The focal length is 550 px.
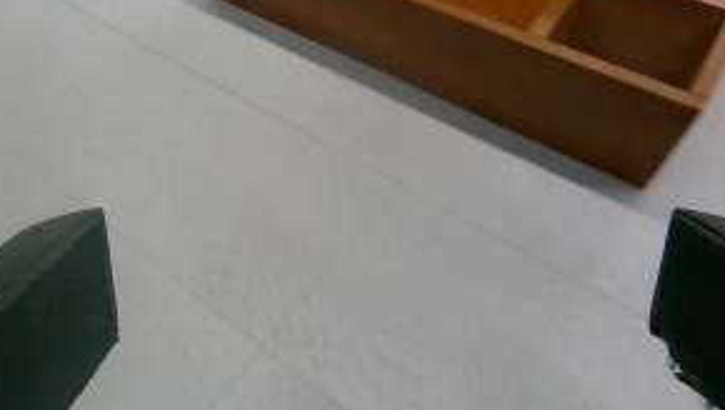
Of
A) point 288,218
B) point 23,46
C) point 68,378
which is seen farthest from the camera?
point 23,46

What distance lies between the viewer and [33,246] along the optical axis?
0.236 ft

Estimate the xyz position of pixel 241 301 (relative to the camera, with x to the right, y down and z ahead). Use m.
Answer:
(-0.049, 0.039, 0.216)

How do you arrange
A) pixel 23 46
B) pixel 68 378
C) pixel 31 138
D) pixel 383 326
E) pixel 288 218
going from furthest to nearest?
1. pixel 23 46
2. pixel 31 138
3. pixel 288 218
4. pixel 383 326
5. pixel 68 378

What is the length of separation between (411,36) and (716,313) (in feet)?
0.644

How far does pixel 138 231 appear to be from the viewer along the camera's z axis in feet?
0.771

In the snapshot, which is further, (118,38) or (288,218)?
(118,38)

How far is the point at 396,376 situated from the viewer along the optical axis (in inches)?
7.85

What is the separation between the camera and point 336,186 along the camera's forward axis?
0.245 metres

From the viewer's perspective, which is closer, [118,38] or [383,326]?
[383,326]

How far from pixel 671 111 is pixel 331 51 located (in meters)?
0.165

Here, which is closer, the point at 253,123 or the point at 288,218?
the point at 288,218

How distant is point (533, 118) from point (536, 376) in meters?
0.111

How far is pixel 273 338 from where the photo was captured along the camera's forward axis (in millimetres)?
208

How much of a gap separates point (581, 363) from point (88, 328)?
17.5 centimetres

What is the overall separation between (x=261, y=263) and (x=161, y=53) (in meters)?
0.149

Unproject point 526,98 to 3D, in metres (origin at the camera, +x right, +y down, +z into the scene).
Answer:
(0.071, -0.046, 0.239)

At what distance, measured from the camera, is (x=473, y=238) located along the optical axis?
0.229 m

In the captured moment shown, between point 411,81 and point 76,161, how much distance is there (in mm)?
170

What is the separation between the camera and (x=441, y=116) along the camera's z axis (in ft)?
0.869

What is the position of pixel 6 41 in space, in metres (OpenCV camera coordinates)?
(-0.212, -0.098, 0.309)

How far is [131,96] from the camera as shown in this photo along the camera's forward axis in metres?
0.280

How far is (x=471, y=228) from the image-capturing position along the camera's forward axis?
9.10 inches
